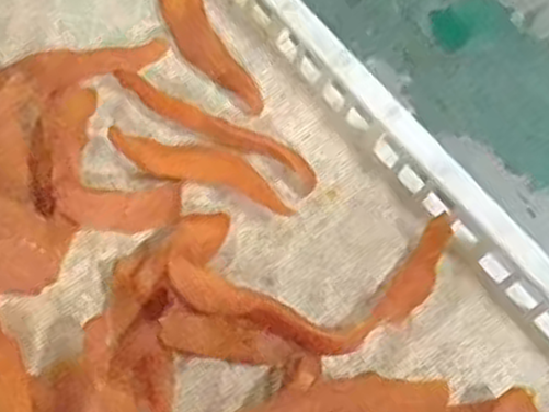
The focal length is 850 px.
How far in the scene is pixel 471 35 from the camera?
1431 millimetres

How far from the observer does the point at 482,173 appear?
1424 millimetres

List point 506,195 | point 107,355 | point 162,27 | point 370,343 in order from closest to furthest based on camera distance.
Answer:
point 107,355
point 370,343
point 162,27
point 506,195

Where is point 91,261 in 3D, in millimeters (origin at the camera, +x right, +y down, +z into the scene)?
(-107, 32, 487)

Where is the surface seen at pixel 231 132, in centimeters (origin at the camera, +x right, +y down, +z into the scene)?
(-2.6, -4.5, 51.5)

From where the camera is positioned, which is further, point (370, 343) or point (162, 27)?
point (162, 27)

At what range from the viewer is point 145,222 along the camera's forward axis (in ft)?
1.611

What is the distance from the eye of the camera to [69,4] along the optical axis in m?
0.544

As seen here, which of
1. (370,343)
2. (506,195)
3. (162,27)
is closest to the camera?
(370,343)

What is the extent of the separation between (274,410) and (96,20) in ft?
0.886

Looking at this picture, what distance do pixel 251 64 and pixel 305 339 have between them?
0.182 m

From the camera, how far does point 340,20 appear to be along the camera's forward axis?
145.7 cm

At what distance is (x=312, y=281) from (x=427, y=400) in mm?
98

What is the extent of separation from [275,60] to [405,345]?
19.5 cm

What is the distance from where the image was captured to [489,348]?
1.626 feet

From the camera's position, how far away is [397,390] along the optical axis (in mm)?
447

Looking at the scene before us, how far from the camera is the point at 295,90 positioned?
536 mm

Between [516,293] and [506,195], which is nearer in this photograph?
[516,293]

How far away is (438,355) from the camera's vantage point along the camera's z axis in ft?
1.619

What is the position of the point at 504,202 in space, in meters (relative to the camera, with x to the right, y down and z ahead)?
(0.377, -0.006, 1.428)

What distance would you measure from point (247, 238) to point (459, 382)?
14.6 cm

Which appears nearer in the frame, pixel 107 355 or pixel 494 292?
pixel 107 355

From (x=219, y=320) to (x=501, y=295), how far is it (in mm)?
172
